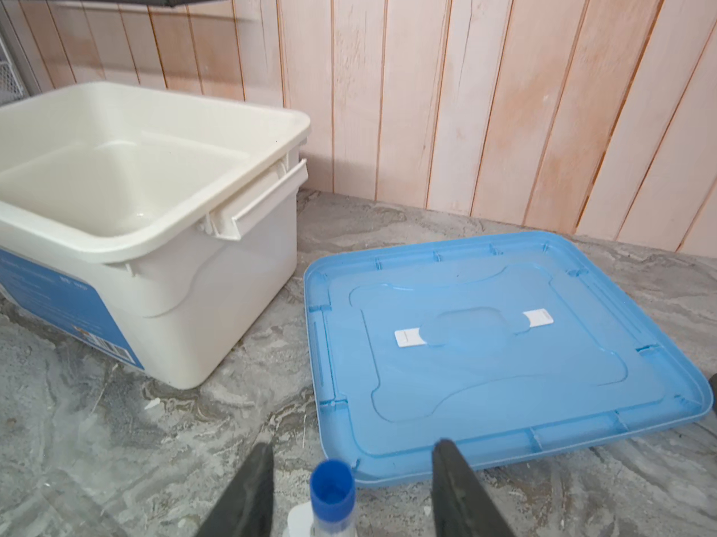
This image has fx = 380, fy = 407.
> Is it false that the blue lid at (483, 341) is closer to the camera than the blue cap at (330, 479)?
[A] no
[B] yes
B
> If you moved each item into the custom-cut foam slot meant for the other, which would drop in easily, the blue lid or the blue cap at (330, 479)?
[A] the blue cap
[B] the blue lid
A
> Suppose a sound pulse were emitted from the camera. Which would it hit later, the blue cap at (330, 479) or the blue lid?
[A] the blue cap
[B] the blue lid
B
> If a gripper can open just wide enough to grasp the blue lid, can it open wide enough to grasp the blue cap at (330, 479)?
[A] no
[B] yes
B
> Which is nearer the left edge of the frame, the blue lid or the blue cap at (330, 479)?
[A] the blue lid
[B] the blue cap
B
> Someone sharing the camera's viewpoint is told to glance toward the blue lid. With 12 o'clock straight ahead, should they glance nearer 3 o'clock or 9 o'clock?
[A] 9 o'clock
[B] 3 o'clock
B
